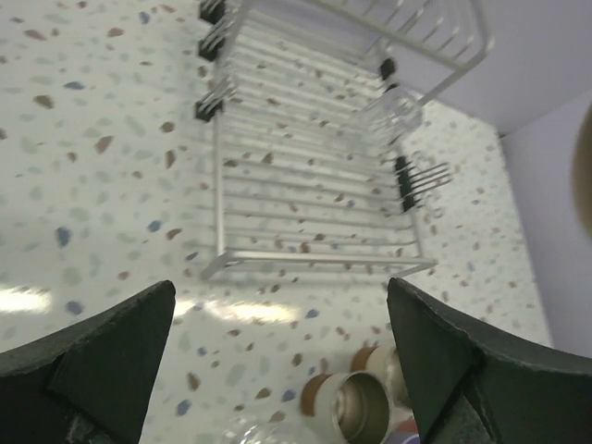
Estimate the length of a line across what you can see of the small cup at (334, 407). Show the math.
Real span ~ 10.3 cm
Opposite edges: (301, 407), (391, 407)
Span in the image = 391 - 301 = 90 px
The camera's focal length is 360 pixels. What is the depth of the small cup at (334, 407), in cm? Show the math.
Depth = focal length * real span / span in the image = 360 * 10.3 / 90 = 41.2 cm
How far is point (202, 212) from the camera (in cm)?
44.4
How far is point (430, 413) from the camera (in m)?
0.10
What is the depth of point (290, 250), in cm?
48.8
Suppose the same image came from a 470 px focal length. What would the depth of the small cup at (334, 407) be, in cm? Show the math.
Depth = focal length * real span / span in the image = 470 * 10.3 / 90 = 53.8 cm
